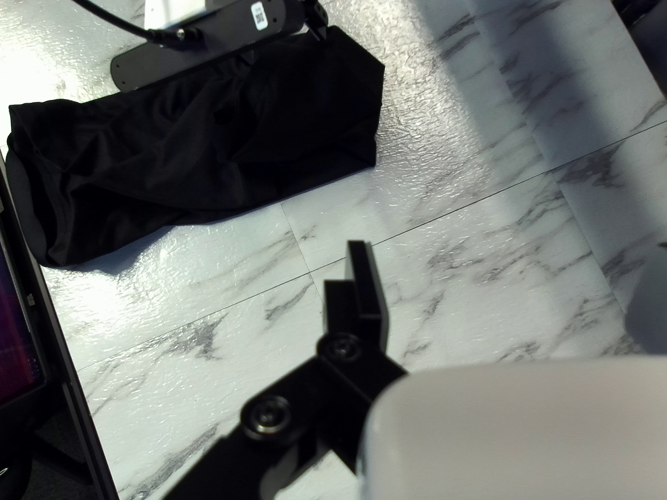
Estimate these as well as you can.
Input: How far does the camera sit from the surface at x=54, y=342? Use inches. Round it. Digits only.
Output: 23
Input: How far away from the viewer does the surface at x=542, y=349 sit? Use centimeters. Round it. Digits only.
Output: 56
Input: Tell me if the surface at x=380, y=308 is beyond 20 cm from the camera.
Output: No
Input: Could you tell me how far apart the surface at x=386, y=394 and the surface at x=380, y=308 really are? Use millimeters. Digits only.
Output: 36
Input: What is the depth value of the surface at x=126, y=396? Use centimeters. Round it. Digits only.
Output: 56
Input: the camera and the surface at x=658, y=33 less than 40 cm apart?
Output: No
